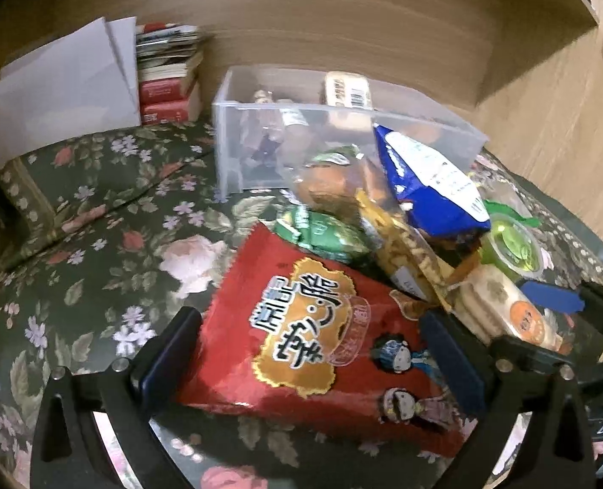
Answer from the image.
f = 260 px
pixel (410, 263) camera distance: 10.9 cm
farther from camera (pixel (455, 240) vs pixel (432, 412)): Pixel (455, 240)
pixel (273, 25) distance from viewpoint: 26.7 cm
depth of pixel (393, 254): 11.6 cm
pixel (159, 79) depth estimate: 21.6 cm
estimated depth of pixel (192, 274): 14.1 cm
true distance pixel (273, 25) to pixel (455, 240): 35.3 cm
